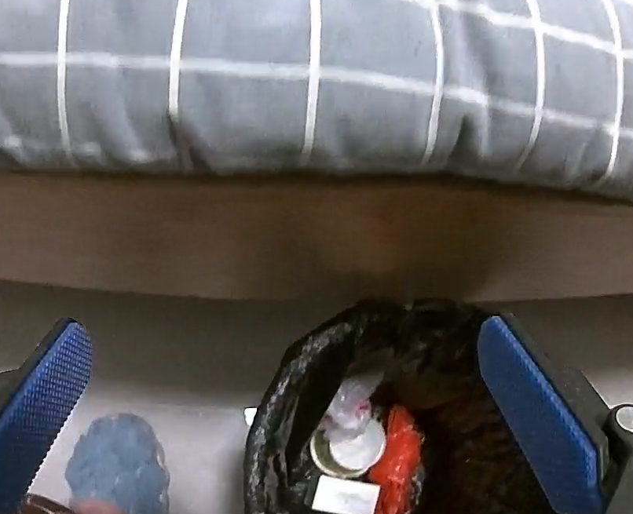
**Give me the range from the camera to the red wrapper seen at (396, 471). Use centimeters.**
Around 52.5 centimeters.

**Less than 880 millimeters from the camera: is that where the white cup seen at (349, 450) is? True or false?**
True

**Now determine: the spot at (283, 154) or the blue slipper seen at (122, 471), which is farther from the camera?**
The blue slipper seen at (122, 471), it's more distant.

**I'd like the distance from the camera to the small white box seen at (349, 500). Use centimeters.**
Roughly 49.4 centimeters.

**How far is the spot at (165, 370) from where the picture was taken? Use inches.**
I'd estimate 22.9 inches.

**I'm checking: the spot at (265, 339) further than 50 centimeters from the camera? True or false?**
True

